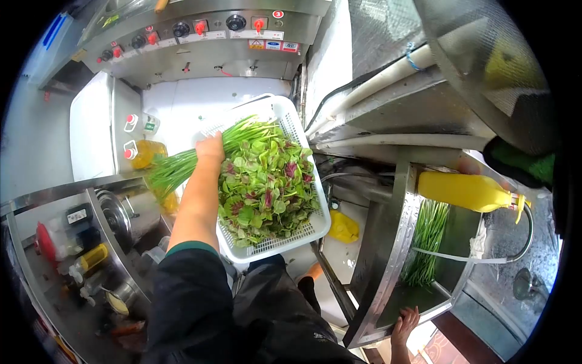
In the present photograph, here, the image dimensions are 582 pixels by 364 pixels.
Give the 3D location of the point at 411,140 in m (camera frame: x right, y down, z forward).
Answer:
(0.214, -0.083, 0.249)

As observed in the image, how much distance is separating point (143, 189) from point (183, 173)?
561 mm

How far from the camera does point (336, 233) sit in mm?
875

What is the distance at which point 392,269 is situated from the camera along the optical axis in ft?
1.136

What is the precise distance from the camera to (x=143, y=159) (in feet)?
2.634

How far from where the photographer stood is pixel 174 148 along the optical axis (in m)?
1.011

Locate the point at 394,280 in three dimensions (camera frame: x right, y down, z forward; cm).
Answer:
(27.7, 22.4, 36.3)

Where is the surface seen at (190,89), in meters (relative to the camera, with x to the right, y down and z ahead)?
(-0.576, -0.633, 0.932)

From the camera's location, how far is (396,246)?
335 millimetres

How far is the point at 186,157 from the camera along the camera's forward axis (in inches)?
20.44

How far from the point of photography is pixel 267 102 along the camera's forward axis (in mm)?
700

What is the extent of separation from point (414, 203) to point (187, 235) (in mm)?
442

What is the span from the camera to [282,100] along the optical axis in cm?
66.7

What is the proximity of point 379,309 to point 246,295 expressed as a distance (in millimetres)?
385

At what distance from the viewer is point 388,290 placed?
36.3 cm
